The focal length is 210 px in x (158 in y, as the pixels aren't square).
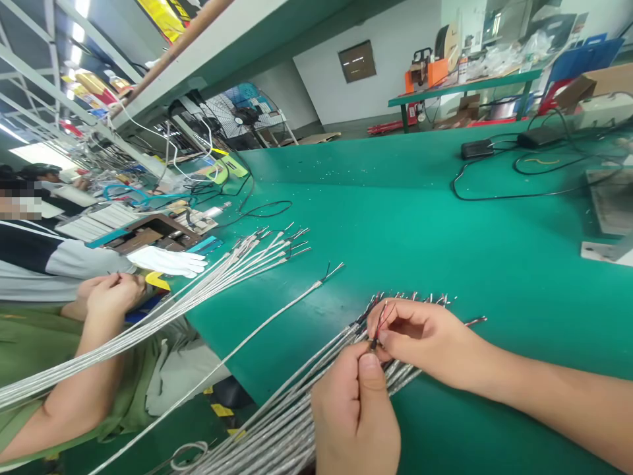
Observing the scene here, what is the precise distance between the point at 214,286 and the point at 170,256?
0.611ft

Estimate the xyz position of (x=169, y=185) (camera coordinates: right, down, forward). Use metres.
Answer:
(-0.784, -0.382, 1.353)

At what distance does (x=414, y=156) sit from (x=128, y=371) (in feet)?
3.615

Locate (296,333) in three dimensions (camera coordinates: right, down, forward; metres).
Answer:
(-0.024, 0.183, 0.310)

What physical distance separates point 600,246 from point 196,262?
77.5 cm

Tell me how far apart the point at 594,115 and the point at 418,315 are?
32.57 inches

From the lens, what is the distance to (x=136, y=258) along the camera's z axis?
1.876 ft

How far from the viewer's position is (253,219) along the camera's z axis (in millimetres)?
691

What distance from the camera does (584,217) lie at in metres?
0.254

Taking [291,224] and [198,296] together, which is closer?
[198,296]

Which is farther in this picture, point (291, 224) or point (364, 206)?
point (291, 224)

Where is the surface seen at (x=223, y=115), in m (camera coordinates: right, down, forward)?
(-0.673, -1.230, 1.771)

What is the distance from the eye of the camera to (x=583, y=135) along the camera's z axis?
0.389 m

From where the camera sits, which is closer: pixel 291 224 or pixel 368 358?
pixel 368 358

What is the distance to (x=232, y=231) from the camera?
68.3 centimetres

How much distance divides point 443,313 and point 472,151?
62.5 centimetres

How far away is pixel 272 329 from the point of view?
332mm

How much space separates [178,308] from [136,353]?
378 millimetres

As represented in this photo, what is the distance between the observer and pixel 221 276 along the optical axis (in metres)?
0.494

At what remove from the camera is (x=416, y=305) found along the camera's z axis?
18.6 cm

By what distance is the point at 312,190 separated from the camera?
72.5 cm
